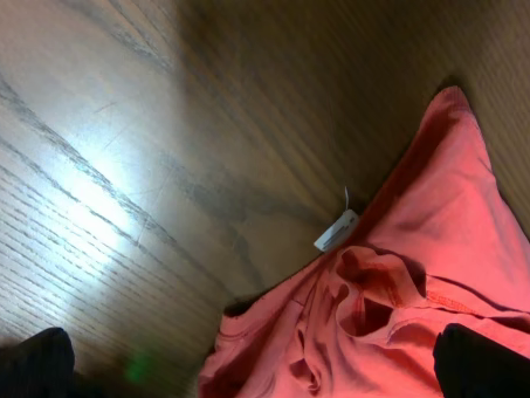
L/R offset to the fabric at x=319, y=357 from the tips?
right 4.5 centimeters
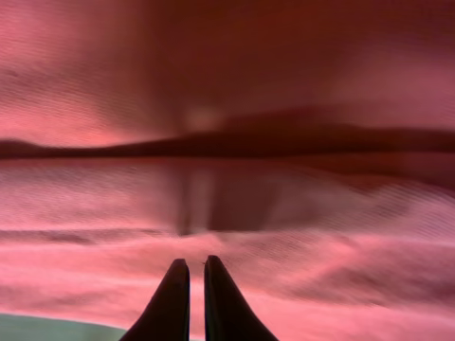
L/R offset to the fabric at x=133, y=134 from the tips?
left 1.7 centimeters
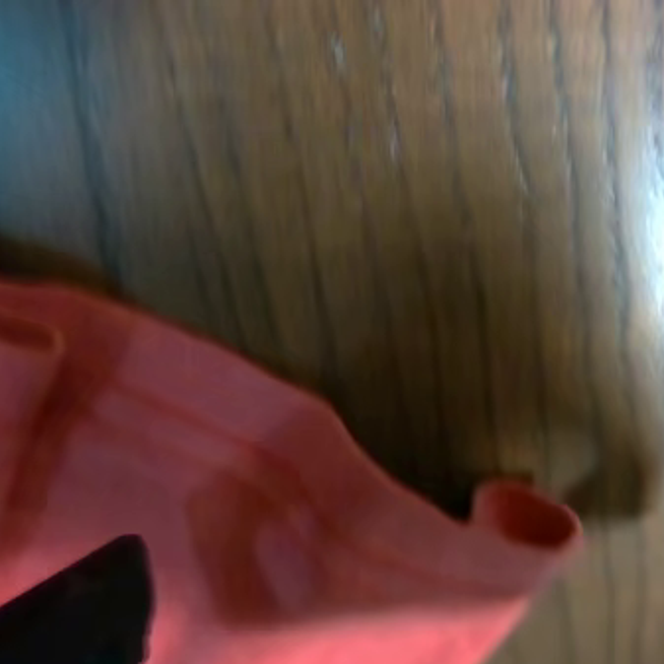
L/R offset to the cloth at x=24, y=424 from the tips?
left 5.6 centimeters
